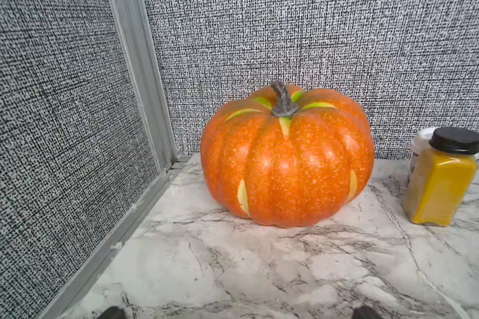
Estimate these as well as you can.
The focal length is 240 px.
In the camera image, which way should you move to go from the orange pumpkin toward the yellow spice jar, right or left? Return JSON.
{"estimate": "right"}
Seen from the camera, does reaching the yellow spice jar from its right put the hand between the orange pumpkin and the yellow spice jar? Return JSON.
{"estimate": "no"}
